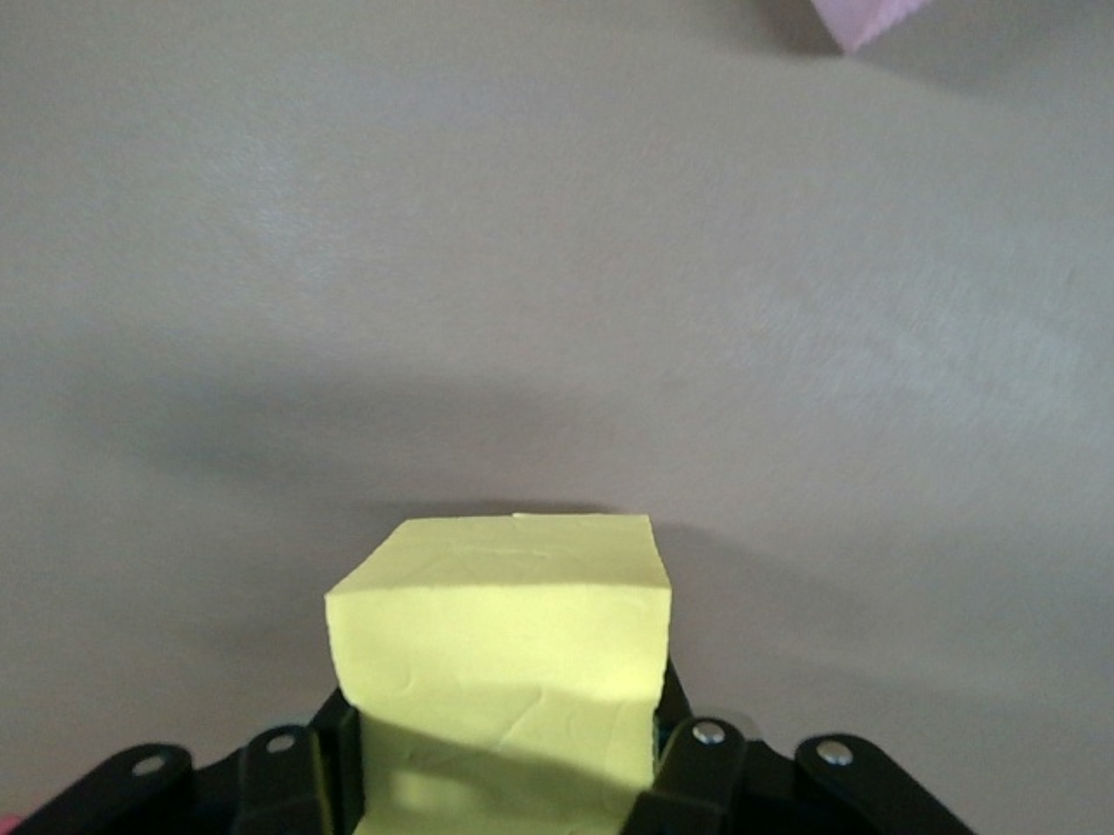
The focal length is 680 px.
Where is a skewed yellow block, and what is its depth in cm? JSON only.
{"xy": [500, 642], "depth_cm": 12.0}
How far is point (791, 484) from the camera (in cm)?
19.7
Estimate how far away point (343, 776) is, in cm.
11.9
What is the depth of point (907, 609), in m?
0.20
